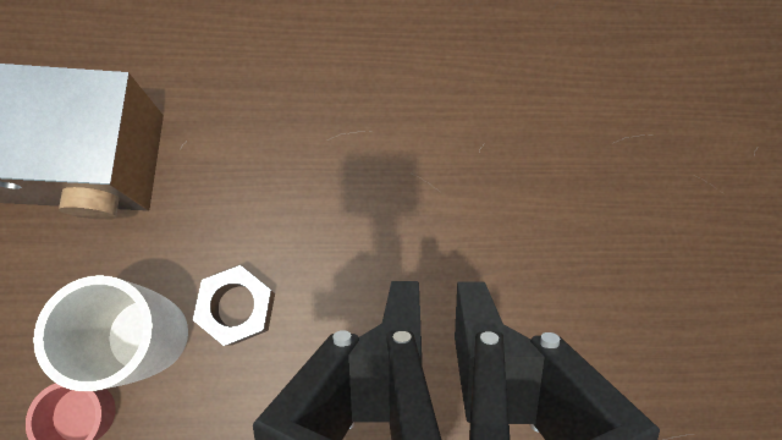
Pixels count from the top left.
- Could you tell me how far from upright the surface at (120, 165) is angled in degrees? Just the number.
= 0
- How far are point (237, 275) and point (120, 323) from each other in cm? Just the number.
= 7.3
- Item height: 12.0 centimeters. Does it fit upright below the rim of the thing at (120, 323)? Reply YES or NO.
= NO.
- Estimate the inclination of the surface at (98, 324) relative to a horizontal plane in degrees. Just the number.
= 86
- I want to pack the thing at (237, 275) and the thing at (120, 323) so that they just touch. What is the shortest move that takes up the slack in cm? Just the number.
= 0.7
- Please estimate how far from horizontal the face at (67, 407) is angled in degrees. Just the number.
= 0
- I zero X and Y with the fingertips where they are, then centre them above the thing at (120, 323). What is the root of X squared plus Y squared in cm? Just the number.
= 14.4
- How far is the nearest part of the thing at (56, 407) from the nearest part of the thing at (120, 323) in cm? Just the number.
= 0.9
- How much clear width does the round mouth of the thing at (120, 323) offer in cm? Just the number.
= 4.4
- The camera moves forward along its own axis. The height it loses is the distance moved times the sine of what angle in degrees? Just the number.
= 76
